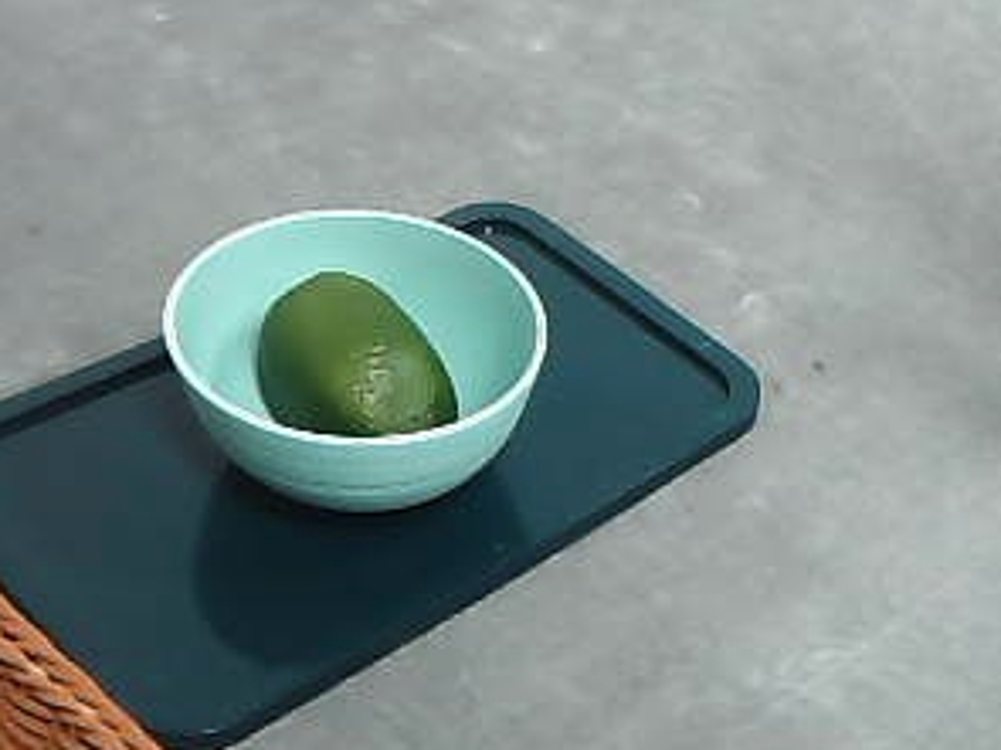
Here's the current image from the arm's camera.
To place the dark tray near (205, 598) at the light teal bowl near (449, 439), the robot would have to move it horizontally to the right in the image.
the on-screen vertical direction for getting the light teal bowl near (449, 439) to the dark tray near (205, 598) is down
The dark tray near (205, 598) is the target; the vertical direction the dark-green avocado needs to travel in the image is down.
